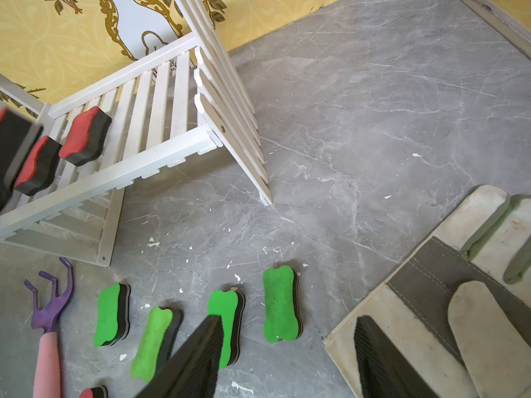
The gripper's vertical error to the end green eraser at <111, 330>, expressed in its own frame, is 18.4 cm down.
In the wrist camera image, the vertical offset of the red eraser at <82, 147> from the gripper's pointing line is 2.6 cm up.
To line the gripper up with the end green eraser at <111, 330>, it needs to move 22.6 cm left.
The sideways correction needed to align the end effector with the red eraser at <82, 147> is 22.5 cm left.
